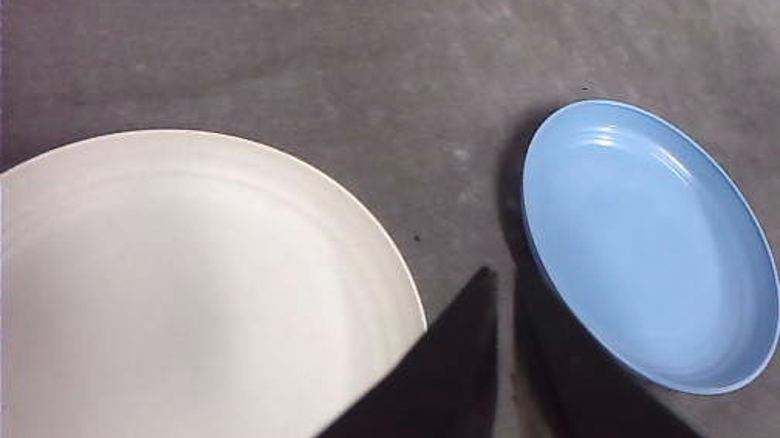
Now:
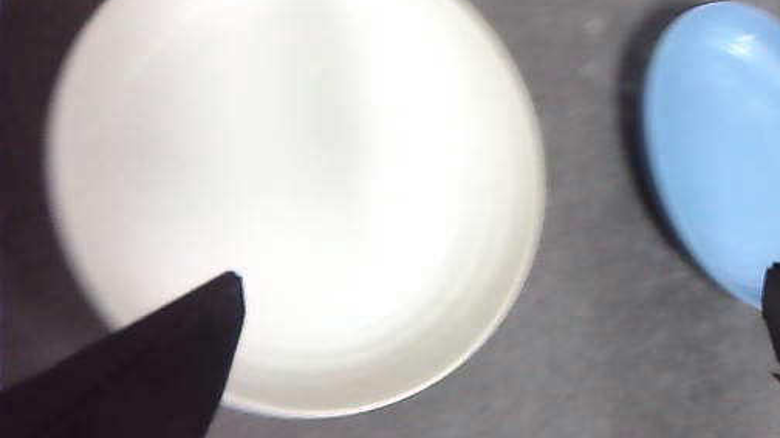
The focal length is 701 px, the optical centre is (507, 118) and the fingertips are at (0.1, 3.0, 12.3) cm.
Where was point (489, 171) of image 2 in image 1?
[372, 326]
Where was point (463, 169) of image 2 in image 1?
[343, 331]
